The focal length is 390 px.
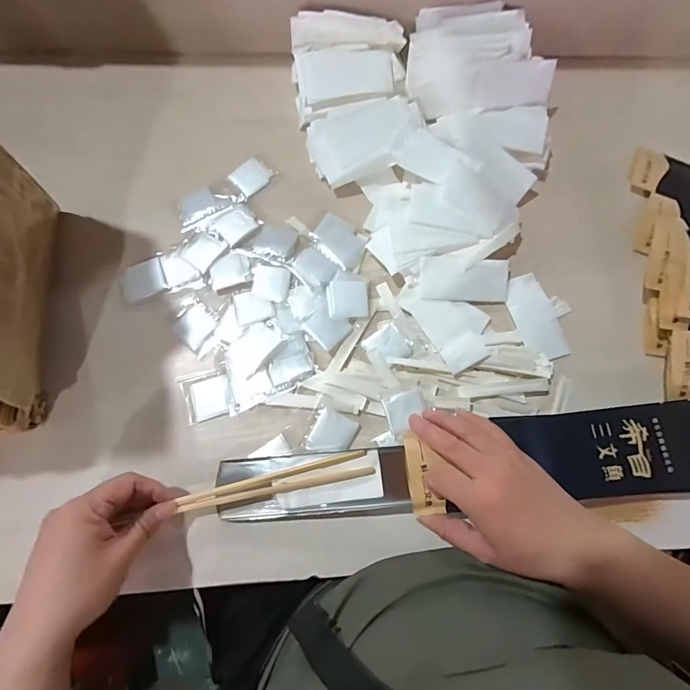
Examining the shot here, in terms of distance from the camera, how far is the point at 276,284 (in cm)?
41.3

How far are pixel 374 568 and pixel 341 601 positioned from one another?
38 mm

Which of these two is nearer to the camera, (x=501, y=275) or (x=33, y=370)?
(x=33, y=370)

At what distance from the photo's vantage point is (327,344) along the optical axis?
401 mm

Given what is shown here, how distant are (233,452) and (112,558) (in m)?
0.123

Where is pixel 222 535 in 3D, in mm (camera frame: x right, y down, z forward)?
(-119, 185, 375)

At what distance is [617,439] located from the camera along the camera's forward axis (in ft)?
1.146

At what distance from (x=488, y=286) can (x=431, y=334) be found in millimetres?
84

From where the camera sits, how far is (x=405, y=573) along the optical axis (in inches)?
13.42

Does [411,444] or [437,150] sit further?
[437,150]

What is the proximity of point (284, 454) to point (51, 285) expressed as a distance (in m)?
0.293

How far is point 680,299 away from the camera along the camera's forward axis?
0.386 m

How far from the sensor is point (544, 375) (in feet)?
1.285

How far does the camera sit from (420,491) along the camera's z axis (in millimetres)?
342

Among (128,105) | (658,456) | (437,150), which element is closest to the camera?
(658,456)

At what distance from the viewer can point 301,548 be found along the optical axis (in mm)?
394

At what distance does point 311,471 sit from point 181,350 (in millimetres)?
183

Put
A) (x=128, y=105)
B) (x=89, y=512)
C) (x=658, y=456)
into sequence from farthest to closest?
(x=128, y=105) > (x=658, y=456) > (x=89, y=512)

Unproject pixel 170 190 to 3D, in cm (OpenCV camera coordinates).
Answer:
(-20.2, -17.9, 44.7)

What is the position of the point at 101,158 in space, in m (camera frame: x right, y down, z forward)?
(-0.283, -0.217, 0.449)

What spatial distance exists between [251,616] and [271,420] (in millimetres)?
187

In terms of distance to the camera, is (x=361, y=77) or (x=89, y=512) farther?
(x=361, y=77)

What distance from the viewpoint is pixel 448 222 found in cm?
40.8
